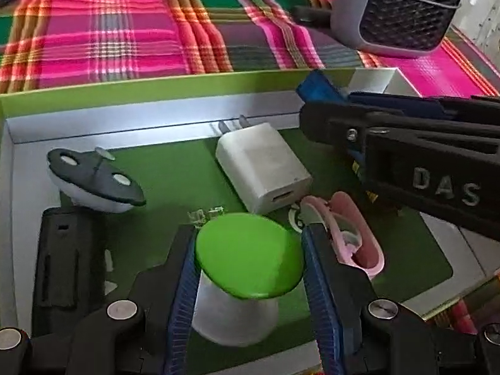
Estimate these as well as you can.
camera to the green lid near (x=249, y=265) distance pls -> 10.7 cm
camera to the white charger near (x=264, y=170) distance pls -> 17.9 cm
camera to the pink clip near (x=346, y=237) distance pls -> 17.0 cm
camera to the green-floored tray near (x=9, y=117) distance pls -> 16.4 cm
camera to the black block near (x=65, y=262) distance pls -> 12.6 cm
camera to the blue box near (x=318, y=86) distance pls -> 18.4 cm
